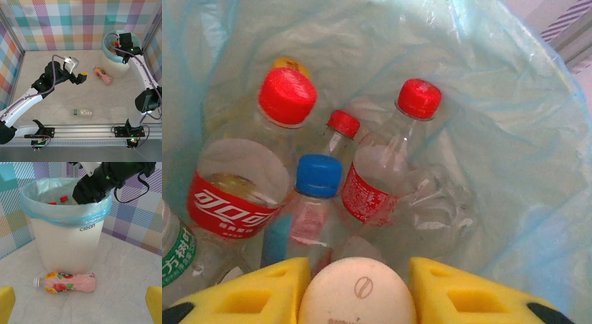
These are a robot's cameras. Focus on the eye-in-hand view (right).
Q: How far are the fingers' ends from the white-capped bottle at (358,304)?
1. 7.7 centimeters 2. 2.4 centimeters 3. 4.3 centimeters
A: 2
